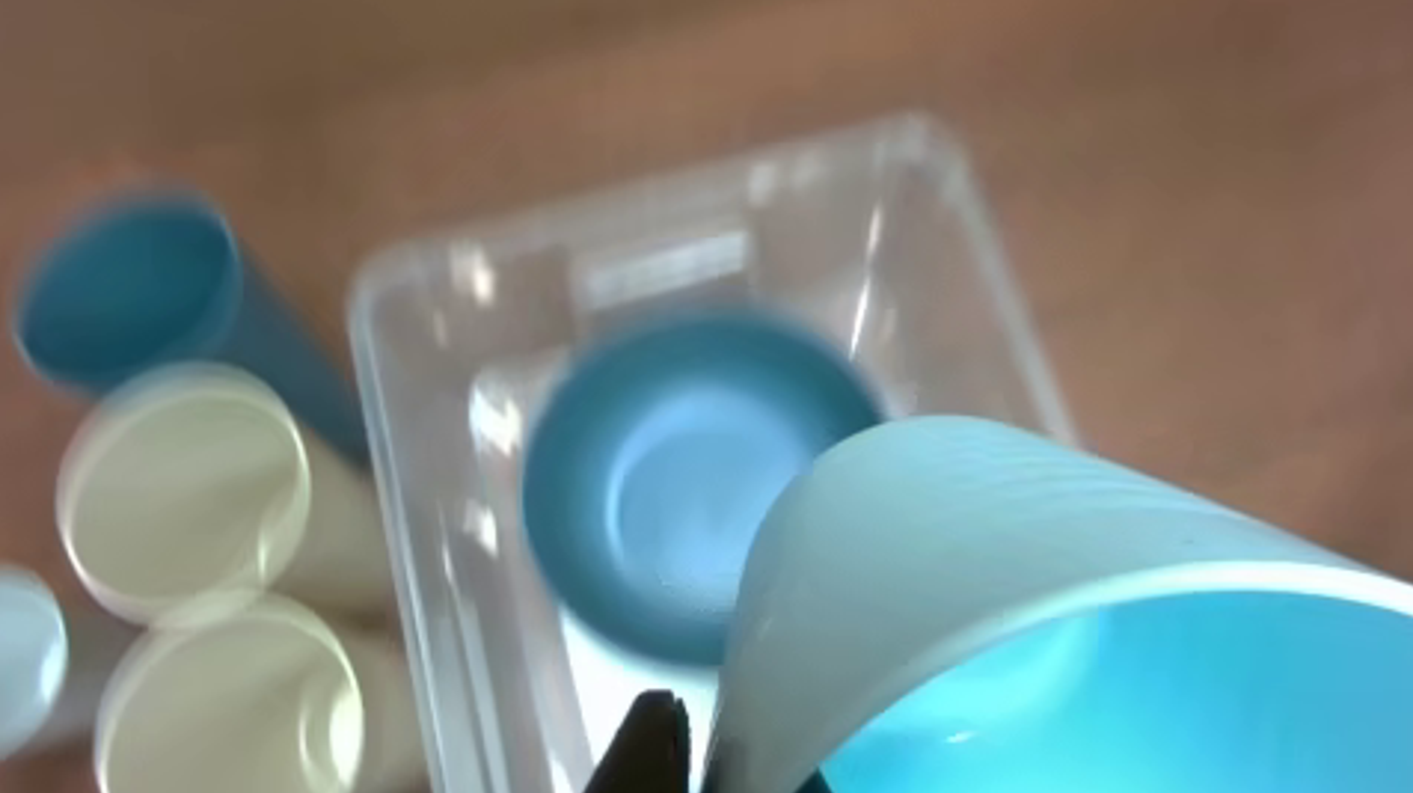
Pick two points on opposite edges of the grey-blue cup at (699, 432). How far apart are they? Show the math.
Physical size ≈ 16.0 cm
Endpoints: (578, 616), (775, 319)
Size in pixels = √((775 - 578)² + (616 - 319)²) = 356 px
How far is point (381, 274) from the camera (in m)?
0.415
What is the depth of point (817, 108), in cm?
59.1
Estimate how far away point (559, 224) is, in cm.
42.2
